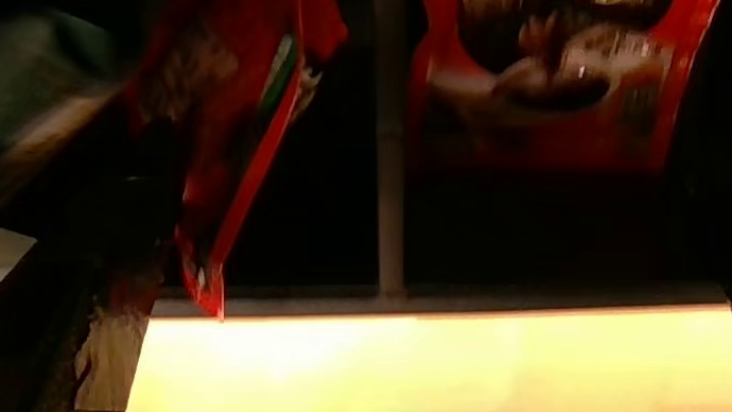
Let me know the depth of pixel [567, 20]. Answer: About 5.4 inches.
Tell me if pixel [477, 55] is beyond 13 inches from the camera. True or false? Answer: False
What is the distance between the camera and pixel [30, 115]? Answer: The depth is 5.0 inches.
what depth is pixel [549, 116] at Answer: I'd say 6.0 inches.
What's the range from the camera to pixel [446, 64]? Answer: It's 5.6 inches away.
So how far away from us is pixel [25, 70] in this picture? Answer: Maybe 5.0 inches.
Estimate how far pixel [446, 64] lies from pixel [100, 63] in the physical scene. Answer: Approximately 2.7 inches.
